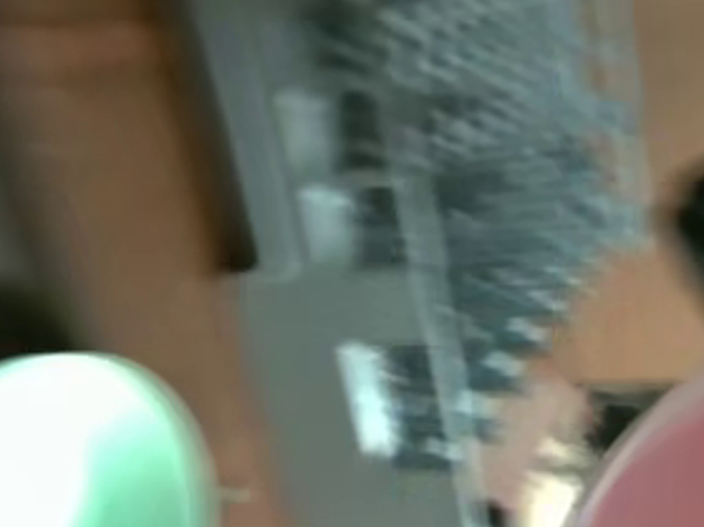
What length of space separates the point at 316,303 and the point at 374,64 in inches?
4.24

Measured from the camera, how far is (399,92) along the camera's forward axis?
323mm

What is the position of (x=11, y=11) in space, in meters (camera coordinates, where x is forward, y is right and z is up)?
(0.292, -0.116, 0.086)

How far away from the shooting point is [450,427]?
36.2 centimetres

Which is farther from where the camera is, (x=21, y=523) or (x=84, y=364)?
(x=21, y=523)

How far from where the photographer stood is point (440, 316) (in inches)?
13.71

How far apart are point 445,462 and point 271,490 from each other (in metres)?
0.09

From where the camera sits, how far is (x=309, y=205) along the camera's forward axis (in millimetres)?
352

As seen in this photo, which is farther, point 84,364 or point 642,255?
point 642,255

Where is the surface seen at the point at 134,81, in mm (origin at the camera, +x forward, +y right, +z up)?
(342, -87, 73)

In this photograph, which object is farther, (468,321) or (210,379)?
(468,321)

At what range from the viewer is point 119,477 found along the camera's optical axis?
11.19 inches

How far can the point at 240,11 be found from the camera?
335mm

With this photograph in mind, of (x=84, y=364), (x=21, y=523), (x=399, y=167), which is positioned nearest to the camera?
(x=84, y=364)

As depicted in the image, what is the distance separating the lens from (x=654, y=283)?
0.86m

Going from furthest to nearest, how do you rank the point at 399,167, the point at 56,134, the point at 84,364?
the point at 399,167 > the point at 56,134 > the point at 84,364

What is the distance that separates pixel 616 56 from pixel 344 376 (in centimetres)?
57.4

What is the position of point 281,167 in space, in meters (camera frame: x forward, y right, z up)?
(0.351, -0.029, 0.040)

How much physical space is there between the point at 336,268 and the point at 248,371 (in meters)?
0.07

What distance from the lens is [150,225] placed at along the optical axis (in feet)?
1.12

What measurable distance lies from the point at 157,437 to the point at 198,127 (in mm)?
152

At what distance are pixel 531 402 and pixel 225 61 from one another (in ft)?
1.71

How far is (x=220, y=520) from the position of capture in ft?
1.20
